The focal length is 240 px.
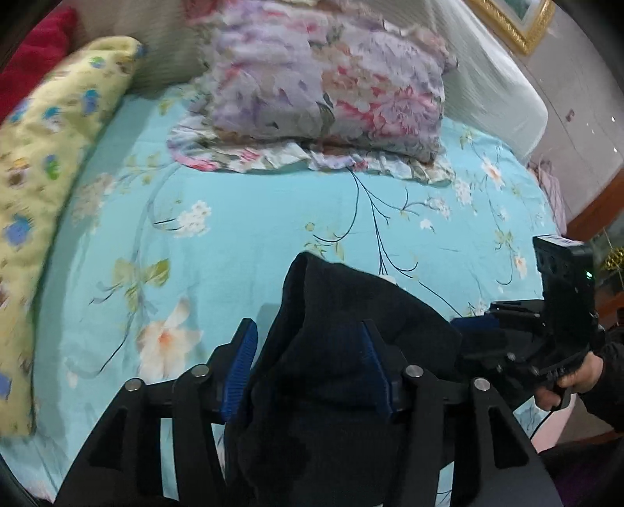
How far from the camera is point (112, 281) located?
0.563 feet

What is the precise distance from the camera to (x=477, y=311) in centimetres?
27.1

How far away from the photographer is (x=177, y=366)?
0.538 ft

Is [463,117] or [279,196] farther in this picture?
[463,117]

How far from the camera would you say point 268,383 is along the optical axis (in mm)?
150

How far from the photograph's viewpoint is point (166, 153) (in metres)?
0.242

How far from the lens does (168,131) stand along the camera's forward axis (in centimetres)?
24.7

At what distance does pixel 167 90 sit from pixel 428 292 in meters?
0.476

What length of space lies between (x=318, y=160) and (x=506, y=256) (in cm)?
39.2

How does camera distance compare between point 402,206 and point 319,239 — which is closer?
point 319,239

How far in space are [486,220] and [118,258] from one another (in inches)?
23.00

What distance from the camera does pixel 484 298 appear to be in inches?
11.17

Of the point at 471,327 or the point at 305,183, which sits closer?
the point at 471,327

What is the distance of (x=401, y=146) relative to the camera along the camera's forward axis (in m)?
0.331

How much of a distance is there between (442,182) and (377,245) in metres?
0.229

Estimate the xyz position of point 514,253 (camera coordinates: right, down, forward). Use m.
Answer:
(0.427, -0.015, 0.358)

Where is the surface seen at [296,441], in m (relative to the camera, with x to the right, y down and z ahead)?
(-0.009, 0.141, 0.149)
